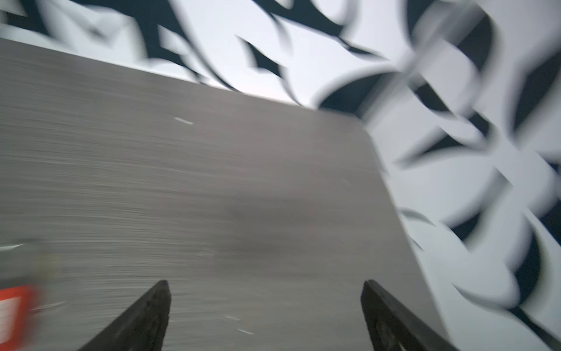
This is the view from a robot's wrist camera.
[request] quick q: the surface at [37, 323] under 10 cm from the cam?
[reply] No
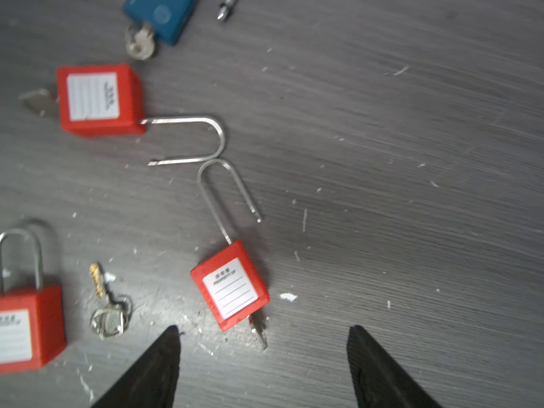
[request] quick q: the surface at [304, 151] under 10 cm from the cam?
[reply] No
